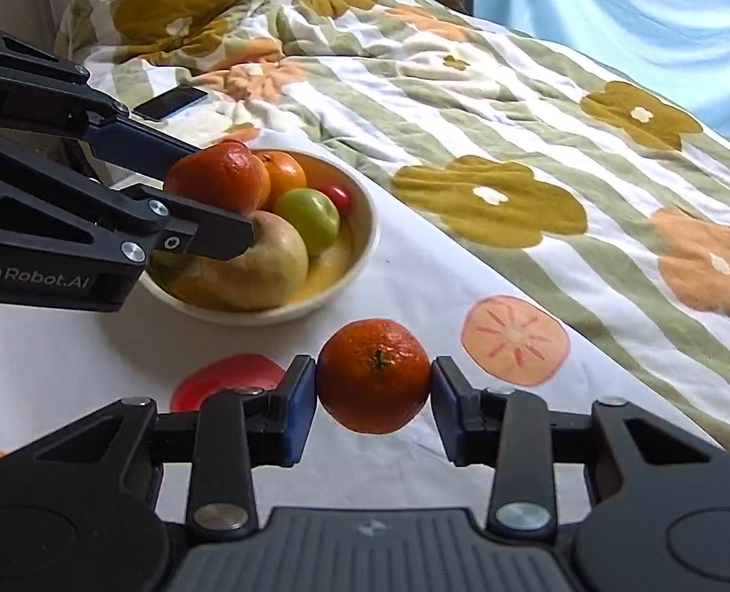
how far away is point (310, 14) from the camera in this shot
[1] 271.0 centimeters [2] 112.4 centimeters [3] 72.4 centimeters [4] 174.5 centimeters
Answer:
[2]
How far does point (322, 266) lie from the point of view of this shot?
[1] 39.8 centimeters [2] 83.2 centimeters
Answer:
[1]
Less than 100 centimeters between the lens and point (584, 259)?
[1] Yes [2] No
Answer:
[1]
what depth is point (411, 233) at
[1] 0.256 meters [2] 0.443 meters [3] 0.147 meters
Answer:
[2]
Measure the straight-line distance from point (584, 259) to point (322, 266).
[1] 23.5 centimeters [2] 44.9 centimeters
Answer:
[2]
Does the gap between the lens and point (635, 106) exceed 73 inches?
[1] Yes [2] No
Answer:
[2]
